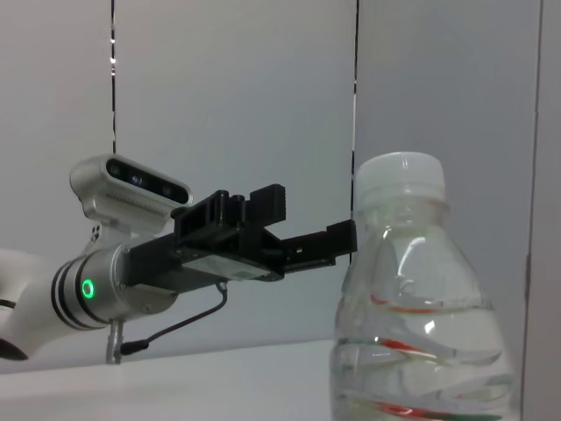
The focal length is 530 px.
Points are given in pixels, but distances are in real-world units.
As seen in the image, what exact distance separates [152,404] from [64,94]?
44.3 cm

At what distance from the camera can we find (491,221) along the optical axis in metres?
0.624

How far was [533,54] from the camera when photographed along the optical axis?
1.849 ft

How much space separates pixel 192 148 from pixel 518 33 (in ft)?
1.565

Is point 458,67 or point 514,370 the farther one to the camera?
point 458,67

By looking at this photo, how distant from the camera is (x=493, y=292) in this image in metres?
0.626

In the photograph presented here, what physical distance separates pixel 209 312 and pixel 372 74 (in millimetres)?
466

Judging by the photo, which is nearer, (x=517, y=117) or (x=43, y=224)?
(x=517, y=117)

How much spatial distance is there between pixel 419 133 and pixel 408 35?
148 mm

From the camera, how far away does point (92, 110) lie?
0.774 m

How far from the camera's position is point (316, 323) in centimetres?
93.4

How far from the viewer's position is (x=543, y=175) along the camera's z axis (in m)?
0.554

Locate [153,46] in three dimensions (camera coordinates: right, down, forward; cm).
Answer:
(-19.6, -24.4, 79.3)

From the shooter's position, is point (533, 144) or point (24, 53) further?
point (24, 53)

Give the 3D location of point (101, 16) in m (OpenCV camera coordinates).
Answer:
(-0.264, -0.279, 0.764)

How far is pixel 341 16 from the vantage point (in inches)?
34.96

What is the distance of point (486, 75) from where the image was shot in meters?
0.627

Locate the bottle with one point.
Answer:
[420, 308]
